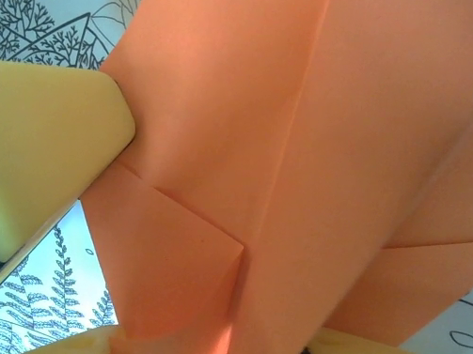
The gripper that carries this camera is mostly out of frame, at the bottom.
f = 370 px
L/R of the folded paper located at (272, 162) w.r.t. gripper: right
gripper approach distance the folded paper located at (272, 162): 0.5 centimeters
